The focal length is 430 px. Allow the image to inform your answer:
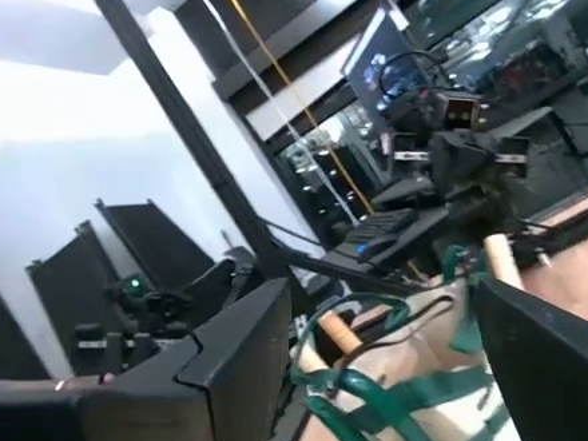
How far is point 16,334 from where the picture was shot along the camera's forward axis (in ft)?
6.416

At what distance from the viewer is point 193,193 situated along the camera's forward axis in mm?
3649

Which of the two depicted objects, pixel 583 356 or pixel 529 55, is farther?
pixel 529 55

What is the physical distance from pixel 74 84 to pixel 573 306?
3652 mm

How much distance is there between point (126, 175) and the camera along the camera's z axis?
11.144 feet

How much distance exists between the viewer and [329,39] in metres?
3.970

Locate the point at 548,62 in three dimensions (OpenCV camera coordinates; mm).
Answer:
(2243, -1402, 3524)

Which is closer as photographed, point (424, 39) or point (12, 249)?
point (12, 249)

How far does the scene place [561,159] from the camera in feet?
11.624

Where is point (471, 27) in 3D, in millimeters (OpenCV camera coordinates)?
(1610, -1761, 3729)

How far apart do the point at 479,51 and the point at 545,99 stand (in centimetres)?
74.4

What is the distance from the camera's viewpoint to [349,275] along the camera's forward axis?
2.548 ft

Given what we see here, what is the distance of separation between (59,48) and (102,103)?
1.430ft

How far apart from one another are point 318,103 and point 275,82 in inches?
18.01

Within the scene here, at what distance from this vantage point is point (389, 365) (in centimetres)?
27.3

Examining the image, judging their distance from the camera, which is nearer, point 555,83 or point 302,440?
point 302,440

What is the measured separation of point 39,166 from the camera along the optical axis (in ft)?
10.132

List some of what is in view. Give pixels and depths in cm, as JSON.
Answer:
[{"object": "loop handles", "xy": [381, 396], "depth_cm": 26.2}]
